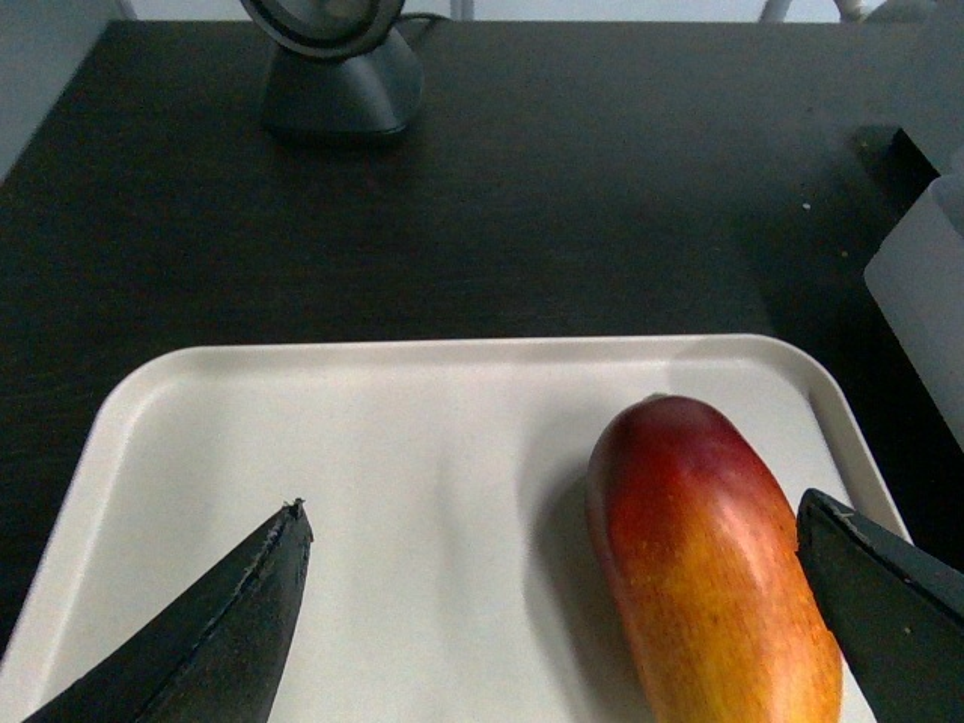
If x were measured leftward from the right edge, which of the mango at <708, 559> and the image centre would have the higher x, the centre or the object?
The centre.

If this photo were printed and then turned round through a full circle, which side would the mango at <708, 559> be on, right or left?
Right.

